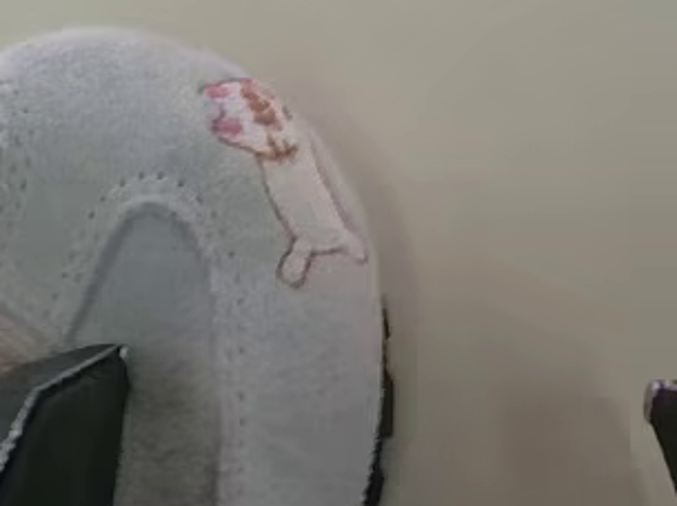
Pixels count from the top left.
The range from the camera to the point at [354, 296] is 10 cm.
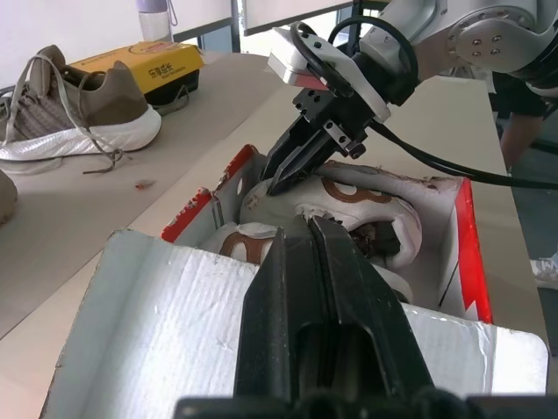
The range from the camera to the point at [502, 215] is 35 cm.
